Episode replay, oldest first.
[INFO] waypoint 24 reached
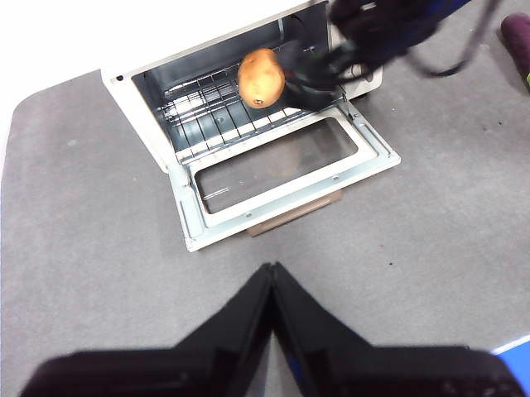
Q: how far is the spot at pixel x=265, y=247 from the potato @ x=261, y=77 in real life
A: 22.1 cm
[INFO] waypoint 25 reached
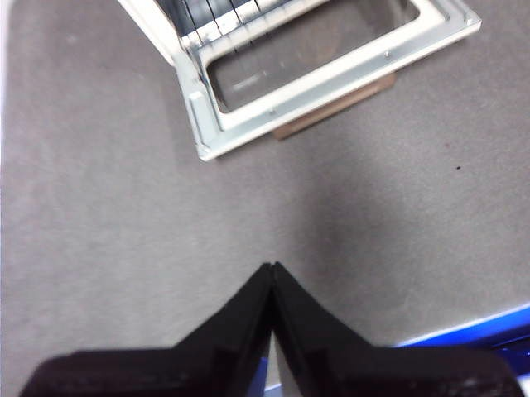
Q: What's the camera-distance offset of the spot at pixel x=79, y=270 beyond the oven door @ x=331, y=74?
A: 7.0 cm
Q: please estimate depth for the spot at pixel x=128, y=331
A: 39.3 cm
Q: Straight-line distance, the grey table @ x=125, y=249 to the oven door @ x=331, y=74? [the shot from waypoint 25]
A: 29.4 cm
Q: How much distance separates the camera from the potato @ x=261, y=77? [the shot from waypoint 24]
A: 48.0 cm
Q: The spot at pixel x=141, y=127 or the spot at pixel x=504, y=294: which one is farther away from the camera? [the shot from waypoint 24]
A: The spot at pixel x=141, y=127
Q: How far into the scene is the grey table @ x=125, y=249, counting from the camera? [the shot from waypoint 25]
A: 42.9 cm
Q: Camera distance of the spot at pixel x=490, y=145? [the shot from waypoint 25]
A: 34.3 cm
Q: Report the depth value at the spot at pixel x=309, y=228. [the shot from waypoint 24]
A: 49.9 cm
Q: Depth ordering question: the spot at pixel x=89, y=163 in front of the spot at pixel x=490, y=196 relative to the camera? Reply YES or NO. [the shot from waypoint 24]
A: NO
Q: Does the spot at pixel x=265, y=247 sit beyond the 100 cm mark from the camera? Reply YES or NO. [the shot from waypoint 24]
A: NO
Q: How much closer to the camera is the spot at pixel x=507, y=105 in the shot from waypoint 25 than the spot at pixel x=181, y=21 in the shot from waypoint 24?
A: 9.6 cm
